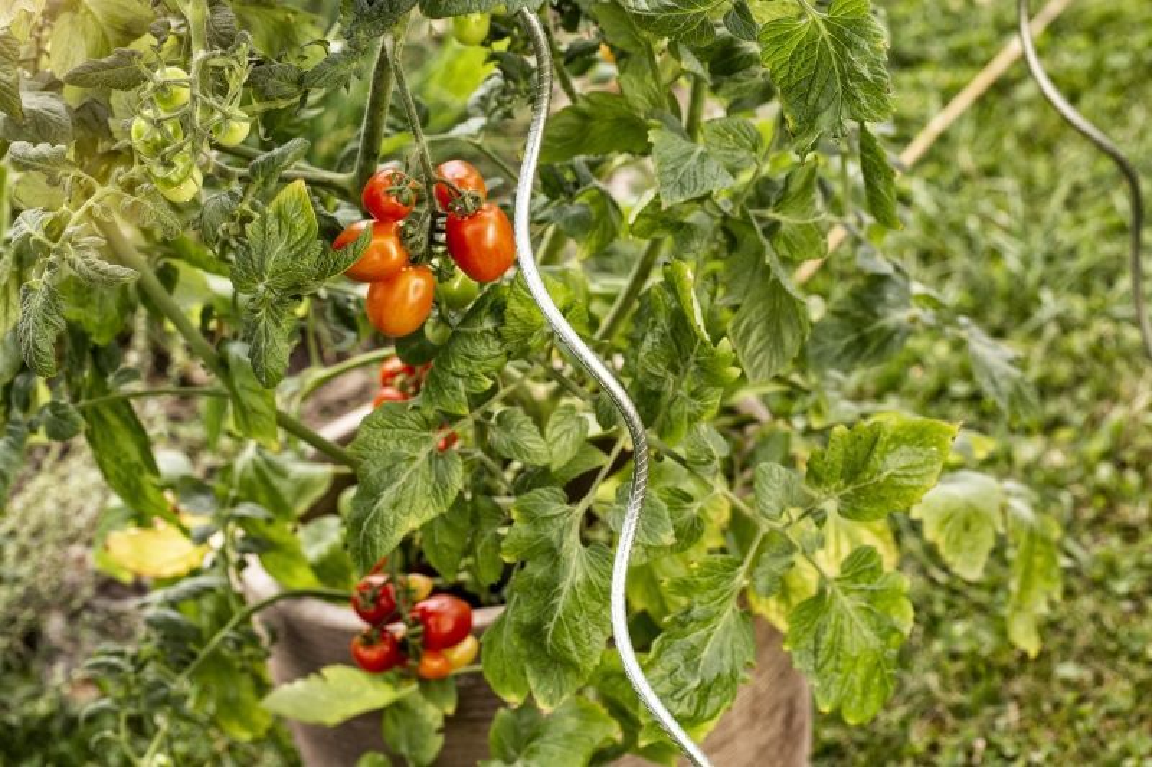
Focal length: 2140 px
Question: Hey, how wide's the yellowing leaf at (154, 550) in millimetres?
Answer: 36

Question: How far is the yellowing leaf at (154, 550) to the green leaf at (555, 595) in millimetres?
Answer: 410

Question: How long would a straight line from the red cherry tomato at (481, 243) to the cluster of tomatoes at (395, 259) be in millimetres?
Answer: 41

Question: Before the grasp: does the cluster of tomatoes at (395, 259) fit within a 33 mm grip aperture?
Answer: No

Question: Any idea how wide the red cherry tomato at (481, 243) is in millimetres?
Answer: 31

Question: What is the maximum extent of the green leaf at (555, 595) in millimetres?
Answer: 105

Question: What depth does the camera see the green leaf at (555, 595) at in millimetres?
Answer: 1055

